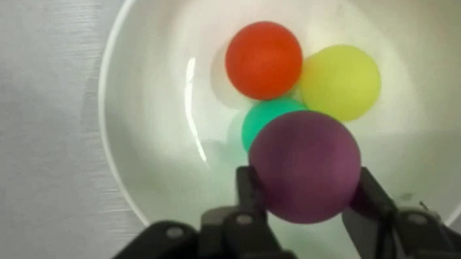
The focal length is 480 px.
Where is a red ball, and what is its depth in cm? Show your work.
Position in the image: (263, 61)
Opposite edges: (263, 21), (263, 99)
Apparent size = 99 - 21 = 78 px
Physical size ~ 3.8 cm
Depth = focal length * physical size / apparent size = 480 * 3.8 / 78 = 23.4 cm
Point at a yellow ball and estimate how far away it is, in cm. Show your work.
Position in the image: (341, 74)
Opposite edges: (303, 67), (379, 95)
Apparent size = sqrt((379 - 303)**2 + (95 - 67)**2) = 81 px
Physical size ~ 4.0 cm
Depth = focal length * physical size / apparent size = 480 * 4.0 / 81 = 23.7 cm
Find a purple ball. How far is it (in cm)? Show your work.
Position in the image: (303, 149)
Opposite edges: (287, 113), (328, 218)
Apparent size = sqrt((328 - 287)**2 + (218 - 113)**2) = 113 px
Physical size ~ 3.8 cm
Depth = focal length * physical size / apparent size = 480 * 3.8 / 113 = 16.1 cm
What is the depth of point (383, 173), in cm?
26.1
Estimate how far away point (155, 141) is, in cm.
24.0
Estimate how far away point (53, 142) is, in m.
0.291
